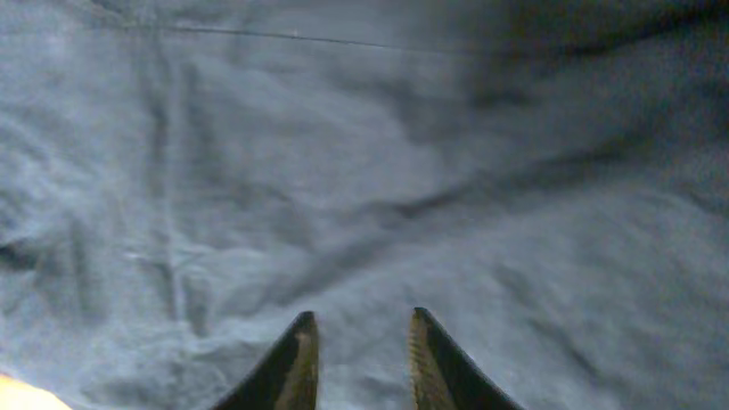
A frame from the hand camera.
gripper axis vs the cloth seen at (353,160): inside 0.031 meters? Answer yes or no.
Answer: Yes
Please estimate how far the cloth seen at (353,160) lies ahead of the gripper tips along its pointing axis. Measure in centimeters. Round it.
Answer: Something like 9 centimeters.
